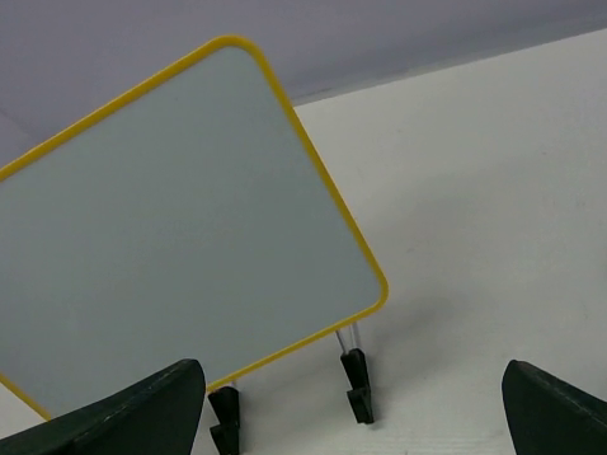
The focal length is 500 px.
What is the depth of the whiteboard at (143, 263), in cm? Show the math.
Physical size ≈ 20.5 cm
Endpoints: (70, 128), (211, 387)
Apparent size = √((211 - 70)² + (387 - 128)²) = 295 px
Distance = focal length · physical size / apparent size = 500 · 20.5 / 295 = 34.7 cm
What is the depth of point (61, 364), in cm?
37.5
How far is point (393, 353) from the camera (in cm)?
48.3
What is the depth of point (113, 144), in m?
0.30
